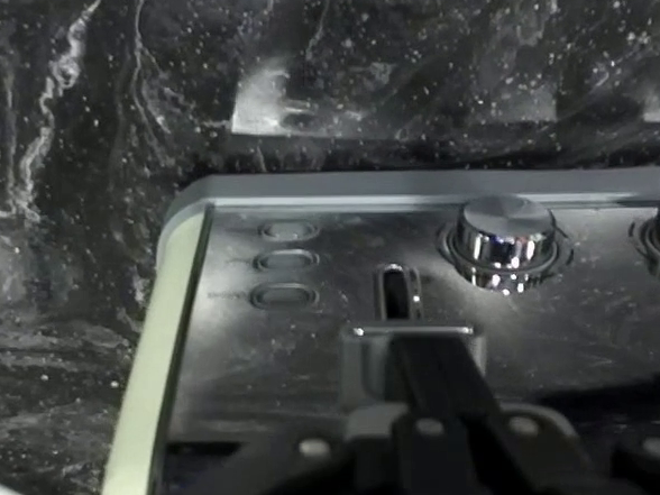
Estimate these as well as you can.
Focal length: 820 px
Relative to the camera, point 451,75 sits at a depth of 0.276 metres.
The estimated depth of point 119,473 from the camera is 0.177 metres.
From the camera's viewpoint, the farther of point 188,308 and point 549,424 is point 188,308.
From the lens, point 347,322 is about 0.221 metres away.
